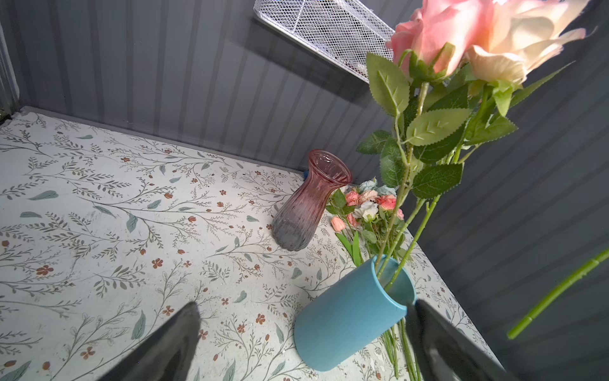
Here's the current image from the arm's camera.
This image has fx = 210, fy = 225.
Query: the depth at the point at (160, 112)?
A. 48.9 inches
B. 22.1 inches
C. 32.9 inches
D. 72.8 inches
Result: B
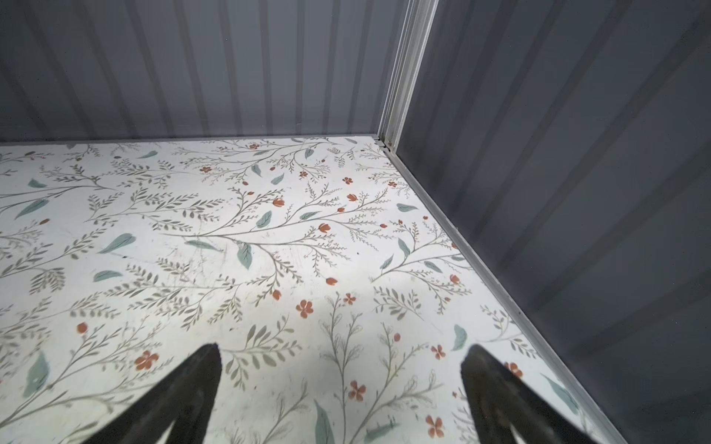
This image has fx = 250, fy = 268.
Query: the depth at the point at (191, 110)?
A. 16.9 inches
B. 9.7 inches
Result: A
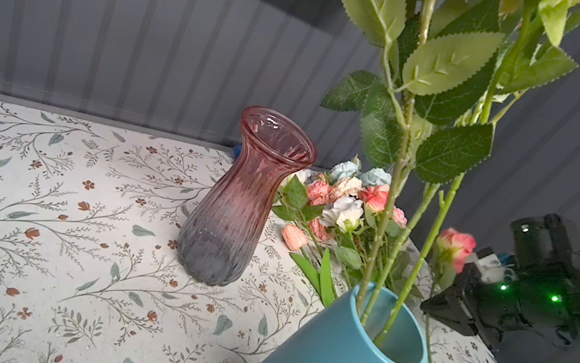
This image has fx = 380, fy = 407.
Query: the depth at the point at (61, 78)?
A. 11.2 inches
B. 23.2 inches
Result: B
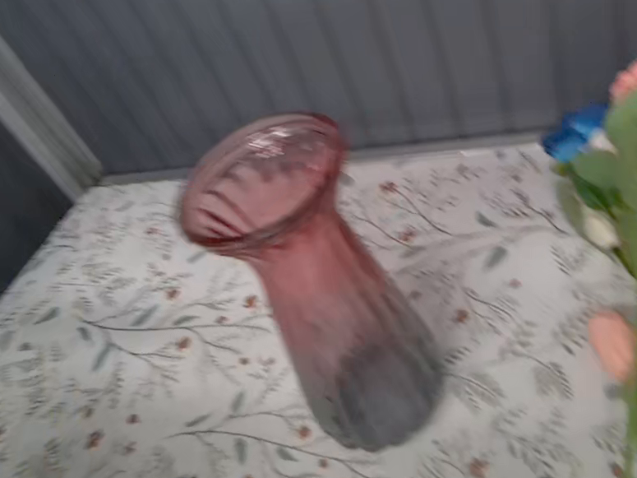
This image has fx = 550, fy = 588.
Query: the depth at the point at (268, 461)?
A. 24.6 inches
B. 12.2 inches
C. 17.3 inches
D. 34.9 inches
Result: C
